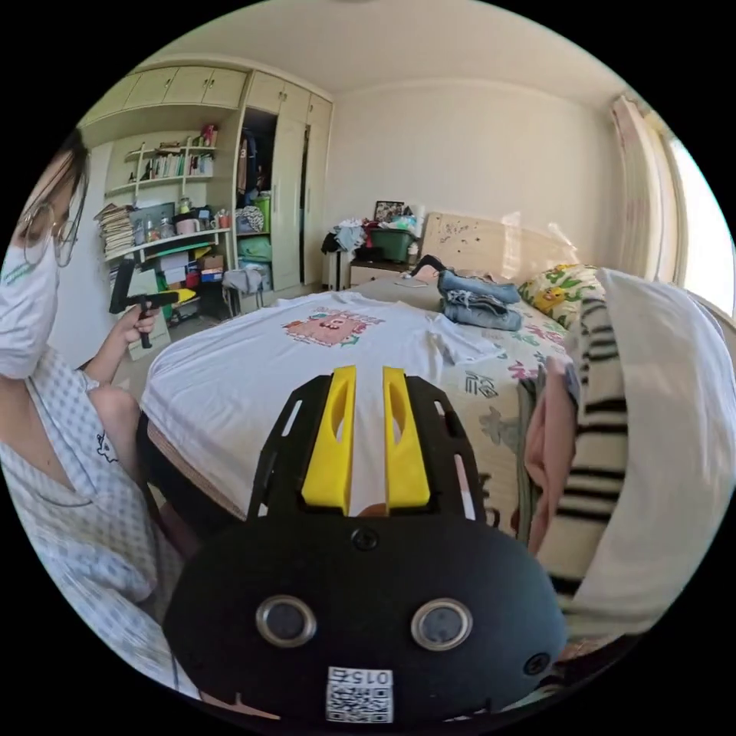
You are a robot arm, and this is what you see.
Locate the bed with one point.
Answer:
[506, 368]
